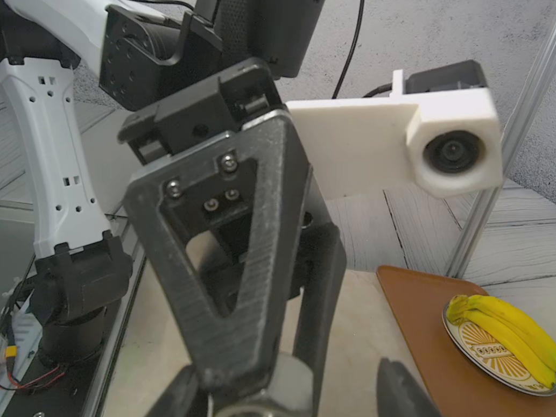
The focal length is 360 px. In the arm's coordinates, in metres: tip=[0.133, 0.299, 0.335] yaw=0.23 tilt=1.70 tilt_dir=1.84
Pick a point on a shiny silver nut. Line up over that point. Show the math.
Shiny silver nut: at (266, 411)
Spot straight below the gripper: (296, 370)
Offset right in the picture ≈ -0.007 m
Offset up in the picture ≈ -0.012 m
Picture right, in the arm's axes = (cos(yaw), sin(yaw)) = (cos(0.23), sin(0.23)) = (0.974, 0.228)
Picture up, in the arm's axes = (-sin(yaw), cos(yaw)) = (-0.228, 0.974)
Move = offset right × picture right + offset up × picture up = -0.007 × (0.974, 0.228) + (-0.012) × (-0.228, 0.974) = (-0.004, -0.013) m
Target = tip + move = (0.133, 0.299) + (-0.004, -0.013) = (0.129, 0.286) m
Length of the move = √((-0.004)² + (-0.013)²) = 0.014 m
Lined up before moving (within 0.02 m)? 0.014 < 0.02, so yes
